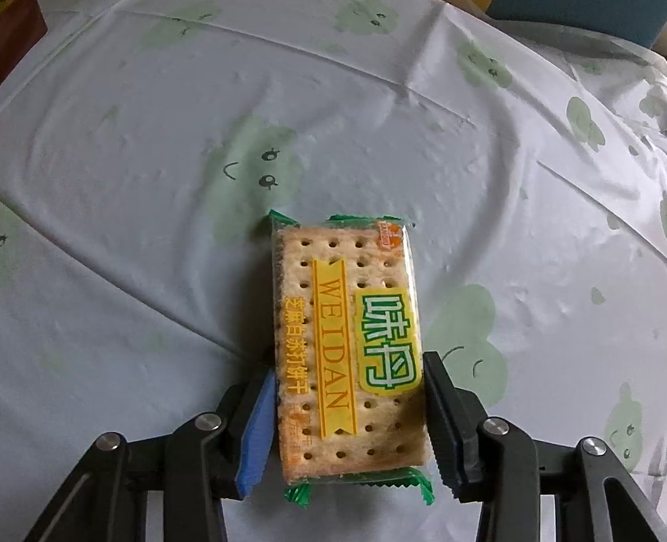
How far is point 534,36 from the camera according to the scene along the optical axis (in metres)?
0.505

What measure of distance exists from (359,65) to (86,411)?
223mm

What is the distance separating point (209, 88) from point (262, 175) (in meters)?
0.068

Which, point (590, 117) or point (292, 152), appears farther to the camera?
point (590, 117)

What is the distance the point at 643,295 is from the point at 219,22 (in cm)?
33.8

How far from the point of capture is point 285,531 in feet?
0.318

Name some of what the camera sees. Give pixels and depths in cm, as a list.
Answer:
- tablecloth (409,109): 17.4 cm
- Weidan cracker pack (348,351): 10.8 cm

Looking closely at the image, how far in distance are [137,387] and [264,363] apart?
2.01 inches

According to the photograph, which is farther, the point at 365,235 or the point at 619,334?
the point at 619,334

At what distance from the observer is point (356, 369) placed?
4.15 inches

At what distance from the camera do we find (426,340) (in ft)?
0.430

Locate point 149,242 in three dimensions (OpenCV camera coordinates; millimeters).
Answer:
(-75, -11, 127)

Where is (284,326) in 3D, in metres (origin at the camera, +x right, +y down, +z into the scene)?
(-0.016, 0.018, 0.110)

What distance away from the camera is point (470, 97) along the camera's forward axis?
187 mm

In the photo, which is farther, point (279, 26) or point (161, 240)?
point (279, 26)

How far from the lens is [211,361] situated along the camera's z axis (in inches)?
4.55

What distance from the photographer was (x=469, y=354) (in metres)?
0.131

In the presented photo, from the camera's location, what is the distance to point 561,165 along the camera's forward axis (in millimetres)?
182
